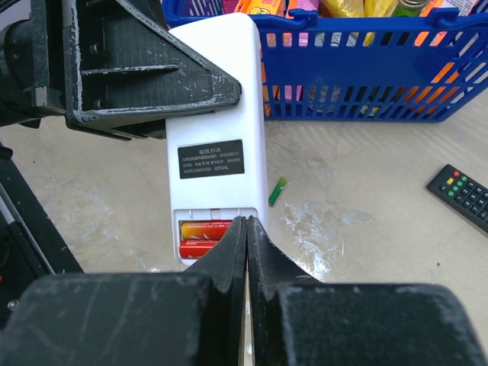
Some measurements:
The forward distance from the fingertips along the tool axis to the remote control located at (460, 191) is 16.4 cm.
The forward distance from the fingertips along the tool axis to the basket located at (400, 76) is 23.5 cm.
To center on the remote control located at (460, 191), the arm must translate right.
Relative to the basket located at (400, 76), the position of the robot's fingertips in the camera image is lower.
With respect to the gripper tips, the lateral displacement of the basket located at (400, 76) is 17.4 cm right.
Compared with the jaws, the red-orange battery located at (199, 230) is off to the left.
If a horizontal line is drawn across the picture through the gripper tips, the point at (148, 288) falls below it.
